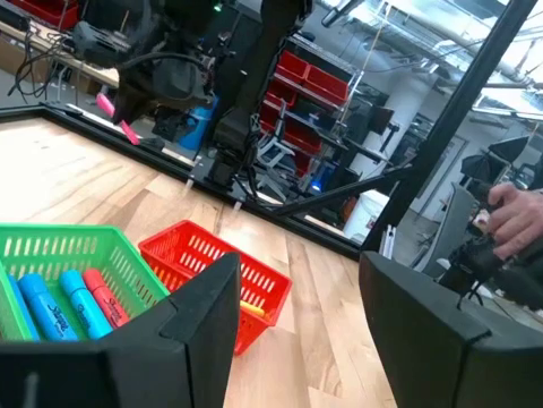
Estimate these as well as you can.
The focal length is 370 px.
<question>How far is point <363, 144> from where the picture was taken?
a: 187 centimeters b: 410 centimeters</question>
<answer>b</answer>
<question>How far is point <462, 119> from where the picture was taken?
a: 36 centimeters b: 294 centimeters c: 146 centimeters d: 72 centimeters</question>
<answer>d</answer>
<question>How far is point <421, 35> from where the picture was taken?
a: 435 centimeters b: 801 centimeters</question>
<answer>a</answer>
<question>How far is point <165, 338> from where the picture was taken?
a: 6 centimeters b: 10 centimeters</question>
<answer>a</answer>
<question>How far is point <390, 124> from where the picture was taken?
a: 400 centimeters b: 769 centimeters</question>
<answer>a</answer>
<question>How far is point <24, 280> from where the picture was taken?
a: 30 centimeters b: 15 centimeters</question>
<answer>a</answer>
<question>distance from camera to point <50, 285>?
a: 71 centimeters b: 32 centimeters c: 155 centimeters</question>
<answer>b</answer>
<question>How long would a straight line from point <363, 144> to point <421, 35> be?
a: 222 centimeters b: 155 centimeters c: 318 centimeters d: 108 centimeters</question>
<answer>b</answer>
